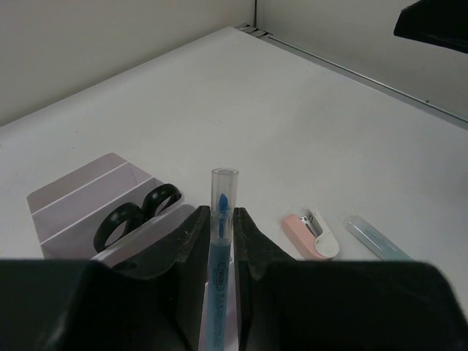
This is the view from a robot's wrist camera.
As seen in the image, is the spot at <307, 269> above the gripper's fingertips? No
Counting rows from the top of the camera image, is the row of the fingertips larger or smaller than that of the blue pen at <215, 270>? Smaller
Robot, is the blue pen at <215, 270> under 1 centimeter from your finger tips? No
